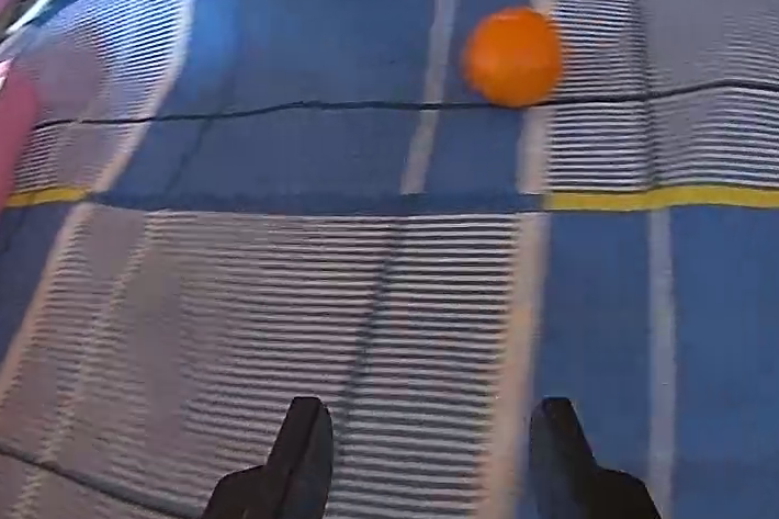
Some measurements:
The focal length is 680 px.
- Would turning the camera left swing it away from or toward the orange at (512,60)?
= away from
- What sign is the orange at (512,60)'s horizontal offset from centre if rightward counts as positive, negative or positive?
= positive
